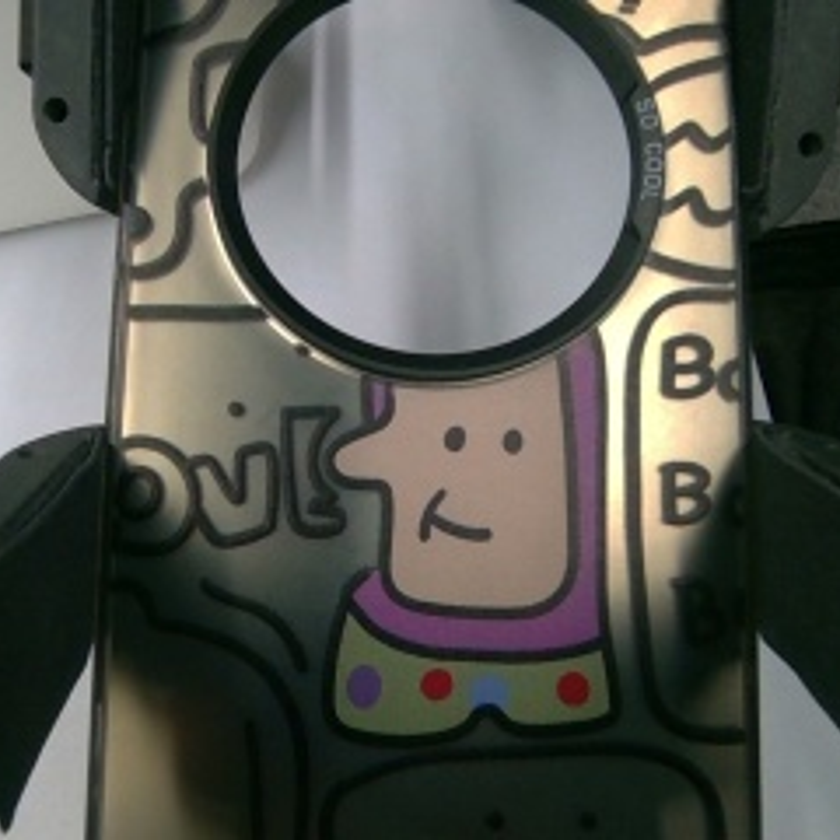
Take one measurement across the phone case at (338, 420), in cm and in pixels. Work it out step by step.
Actual span ≈ 7.2 cm
Edges: (110, 420), (743, 420)
Span in pixels = 743 − 110 = 633 px
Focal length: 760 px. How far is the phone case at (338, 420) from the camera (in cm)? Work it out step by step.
Distance = focal length × actual span ÷ span in pixels = 760 × 7.2 ÷ 633 = 8.6 cm
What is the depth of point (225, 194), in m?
0.090
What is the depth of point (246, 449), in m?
0.087
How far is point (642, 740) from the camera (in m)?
0.082
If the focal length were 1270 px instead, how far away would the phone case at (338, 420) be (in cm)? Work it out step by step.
Distance = focal length × actual span ÷ span in pixels = 1270 × 7.2 ÷ 633 = 14.4 cm
